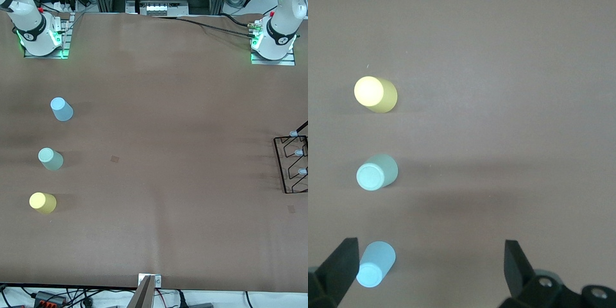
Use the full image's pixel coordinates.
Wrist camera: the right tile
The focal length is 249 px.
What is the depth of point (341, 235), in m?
0.594
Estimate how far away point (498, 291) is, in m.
0.610
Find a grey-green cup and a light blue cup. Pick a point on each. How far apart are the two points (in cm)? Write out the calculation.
Grey-green cup: pixel (376, 173), depth ≈ 48.4 cm
Light blue cup: pixel (375, 264), depth ≈ 51.2 cm
Difference across the image ≈ 19.2 cm
Depth difference = 51.2 - 48.4 = 2.8 cm
Total distance = sqrt(difference across the image^2 + depth difference^2) = sqrt(19.2^2 + 2.8^2) = 19.4 cm
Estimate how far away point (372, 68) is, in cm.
54.6
